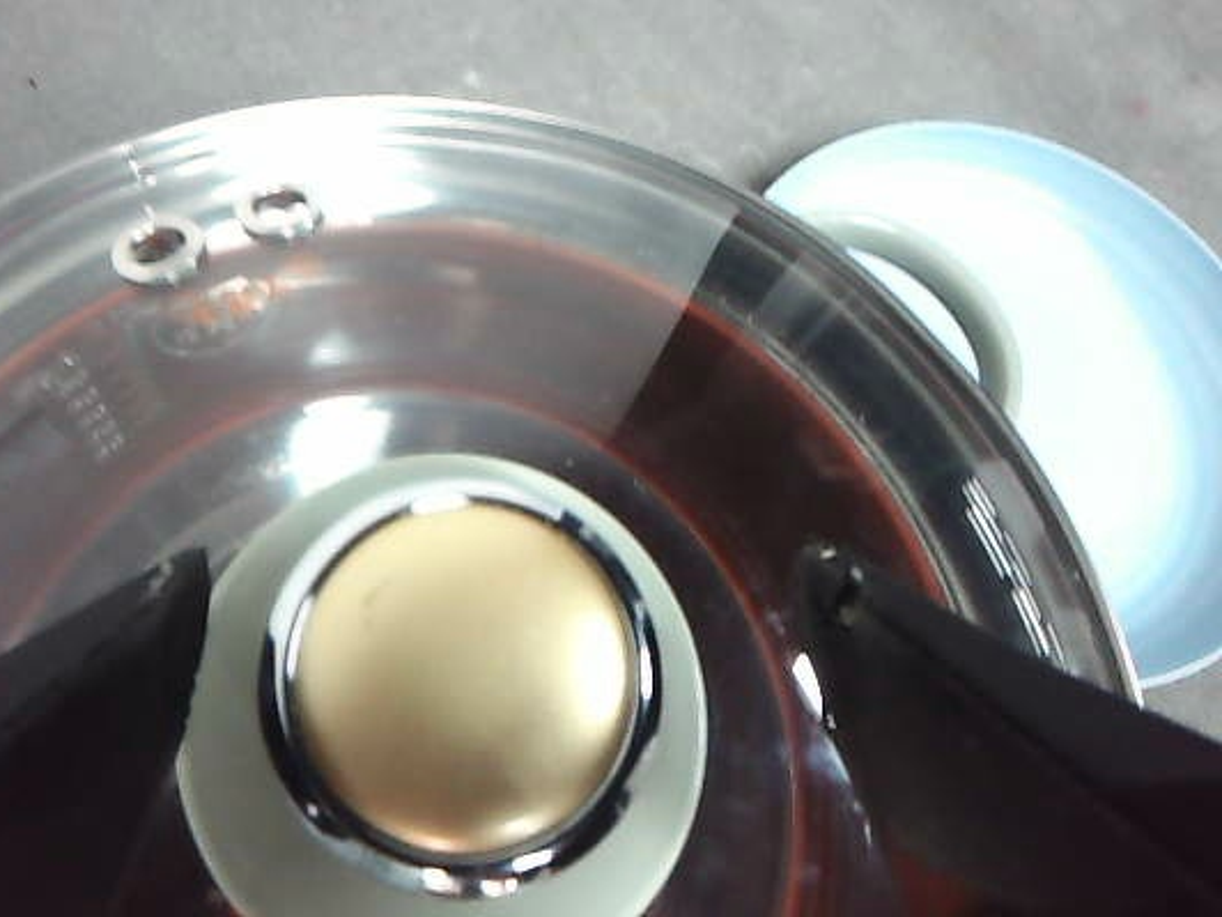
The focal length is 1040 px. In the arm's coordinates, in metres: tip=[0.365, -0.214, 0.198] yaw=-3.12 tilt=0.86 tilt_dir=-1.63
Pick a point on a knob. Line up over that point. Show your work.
Knob: pixel (469, 676)
Going straight down, the gripper lands at: (504, 578)
Gap right in the picture ≈ -0.004 m
Gap up in the picture ≈ -0.014 m
Picture right, in the arm's axes = (cos(yaw), sin(yaw)) = (cos(-3.12), sin(-3.12)) = (-1.000, -0.022)
Picture up, in the arm's axes = (-sin(yaw), cos(yaw)) = (0.022, -1.000)
Move = gap right × picture right + gap up × picture up = -0.004 × (-1.000, -0.022) + (-0.014) × (0.022, -1.000) = (0.004, 0.014) m
Target = tip + move = (0.365, -0.214) + (0.004, 0.014) = (0.369, -0.200) m
Length of the move = √(0.004² + 0.014²) = 0.015 m
Lined up already (within 0.02 m)? 0.015 < 0.02, so yes
